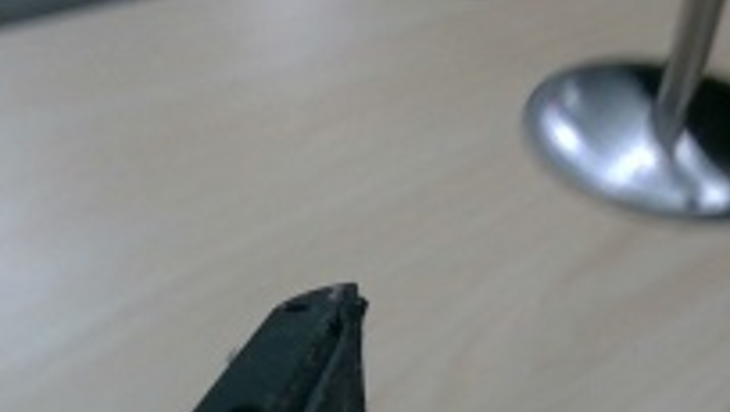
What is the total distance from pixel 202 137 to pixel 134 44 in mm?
101

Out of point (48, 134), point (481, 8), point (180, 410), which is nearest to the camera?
point (180, 410)

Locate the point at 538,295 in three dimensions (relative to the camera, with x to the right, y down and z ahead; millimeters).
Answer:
(65, 33, 284)

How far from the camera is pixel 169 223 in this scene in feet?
1.051

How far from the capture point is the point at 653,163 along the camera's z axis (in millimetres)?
340

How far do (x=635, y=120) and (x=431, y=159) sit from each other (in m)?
0.100

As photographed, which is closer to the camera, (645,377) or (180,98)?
(645,377)

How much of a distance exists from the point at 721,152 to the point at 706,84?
55 mm

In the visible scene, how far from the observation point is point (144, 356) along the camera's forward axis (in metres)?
0.266

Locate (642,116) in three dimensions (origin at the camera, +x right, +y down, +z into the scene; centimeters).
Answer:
(13.3, -4.4, 36.2)

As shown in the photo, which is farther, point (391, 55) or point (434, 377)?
point (391, 55)

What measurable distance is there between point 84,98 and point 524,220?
21.6cm

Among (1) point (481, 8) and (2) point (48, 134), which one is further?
(1) point (481, 8)

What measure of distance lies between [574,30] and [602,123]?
12.4 cm

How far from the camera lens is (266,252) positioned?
30.6 centimetres

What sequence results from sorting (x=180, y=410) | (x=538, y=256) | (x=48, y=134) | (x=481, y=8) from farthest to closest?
(x=481, y=8)
(x=48, y=134)
(x=538, y=256)
(x=180, y=410)

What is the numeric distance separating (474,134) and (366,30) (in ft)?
0.397

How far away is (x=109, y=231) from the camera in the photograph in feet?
1.043

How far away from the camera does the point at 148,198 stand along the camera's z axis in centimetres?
33.4

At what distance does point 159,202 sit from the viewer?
1.087ft

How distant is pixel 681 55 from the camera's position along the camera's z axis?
0.340m

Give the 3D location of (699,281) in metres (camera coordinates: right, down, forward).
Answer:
(0.131, 0.029, 0.288)

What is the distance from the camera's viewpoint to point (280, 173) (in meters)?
0.348
